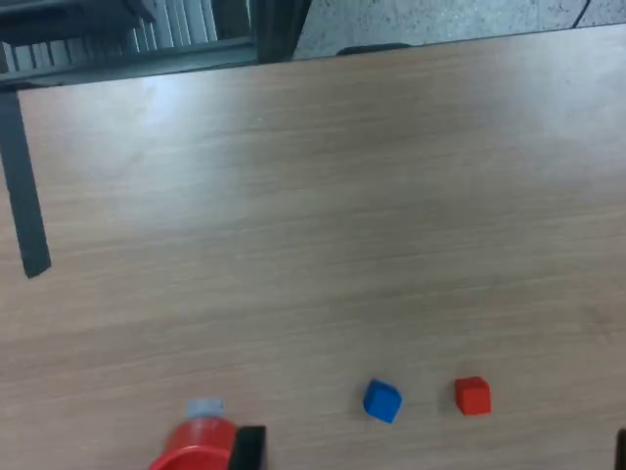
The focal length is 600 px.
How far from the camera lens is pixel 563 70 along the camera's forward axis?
0.540m

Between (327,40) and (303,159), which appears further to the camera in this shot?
(327,40)

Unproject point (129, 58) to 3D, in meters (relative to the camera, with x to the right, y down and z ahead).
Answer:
(-0.309, -0.303, 1.022)

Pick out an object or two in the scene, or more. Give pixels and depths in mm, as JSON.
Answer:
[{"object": "red cup", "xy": [195, 448], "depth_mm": 483}]

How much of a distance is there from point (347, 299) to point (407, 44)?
32.19 inches

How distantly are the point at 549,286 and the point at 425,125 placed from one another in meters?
0.192

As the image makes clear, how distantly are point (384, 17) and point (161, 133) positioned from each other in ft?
2.829

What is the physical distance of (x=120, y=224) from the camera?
52.4 centimetres

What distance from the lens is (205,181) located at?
1.724 ft

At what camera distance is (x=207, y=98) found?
20.31 inches

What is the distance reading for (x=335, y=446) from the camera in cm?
57.0

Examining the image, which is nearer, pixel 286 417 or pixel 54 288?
pixel 54 288

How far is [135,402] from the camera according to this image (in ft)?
1.796

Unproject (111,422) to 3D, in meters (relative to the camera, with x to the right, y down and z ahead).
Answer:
(-0.183, 0.169, 0.548)

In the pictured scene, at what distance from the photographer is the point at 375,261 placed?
54.9 cm

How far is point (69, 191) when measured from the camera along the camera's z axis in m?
0.517

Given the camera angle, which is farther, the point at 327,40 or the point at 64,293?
the point at 327,40

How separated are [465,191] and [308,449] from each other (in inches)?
11.12
